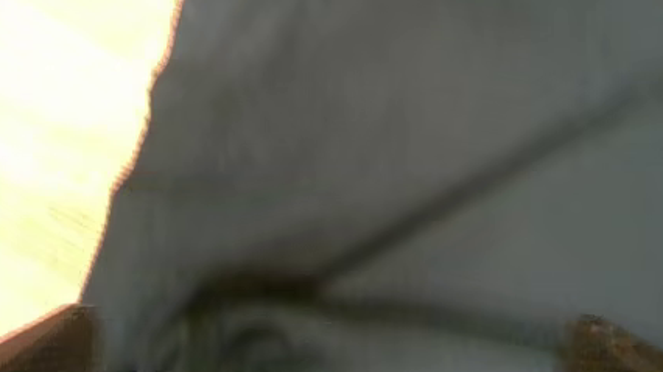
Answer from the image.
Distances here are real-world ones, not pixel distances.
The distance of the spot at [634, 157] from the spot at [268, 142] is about 176 mm.
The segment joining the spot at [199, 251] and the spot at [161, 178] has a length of 41 mm.
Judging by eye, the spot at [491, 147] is 242 mm from the camera.
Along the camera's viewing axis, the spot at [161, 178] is 251 mm out.
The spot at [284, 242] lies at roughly 249 mm from the camera.
